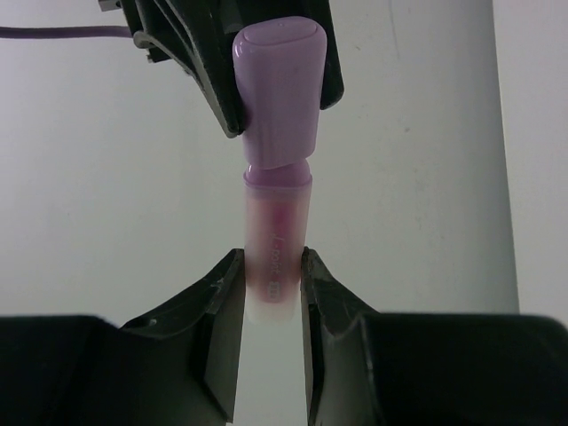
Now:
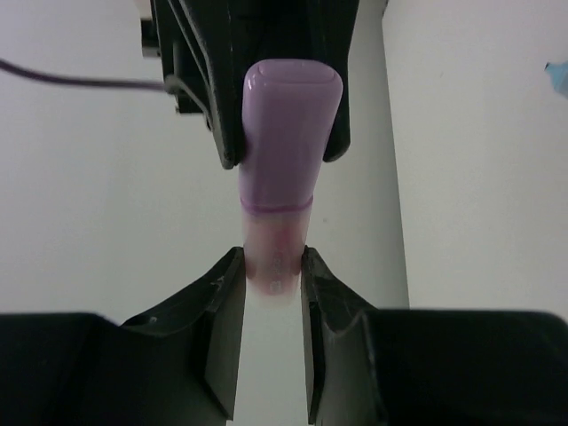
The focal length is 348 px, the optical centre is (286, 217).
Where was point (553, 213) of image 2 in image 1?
out of view
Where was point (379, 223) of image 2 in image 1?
[473, 115]
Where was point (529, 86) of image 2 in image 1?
out of view
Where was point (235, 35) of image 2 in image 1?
moved
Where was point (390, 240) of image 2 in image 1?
[486, 135]
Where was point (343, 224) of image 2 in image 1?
[428, 120]
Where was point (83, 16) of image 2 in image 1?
out of view
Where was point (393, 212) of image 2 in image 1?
[491, 100]
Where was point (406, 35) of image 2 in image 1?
out of view
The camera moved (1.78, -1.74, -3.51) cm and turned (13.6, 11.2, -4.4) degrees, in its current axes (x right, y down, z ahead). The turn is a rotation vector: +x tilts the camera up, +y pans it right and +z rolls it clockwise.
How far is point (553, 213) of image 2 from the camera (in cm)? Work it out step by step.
In image 1: out of view, so can't triangulate
Estimated depth ≈ 26.9 cm
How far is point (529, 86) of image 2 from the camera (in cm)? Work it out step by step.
In image 1: out of view, so can't triangulate
Estimated depth ≈ 29.3 cm
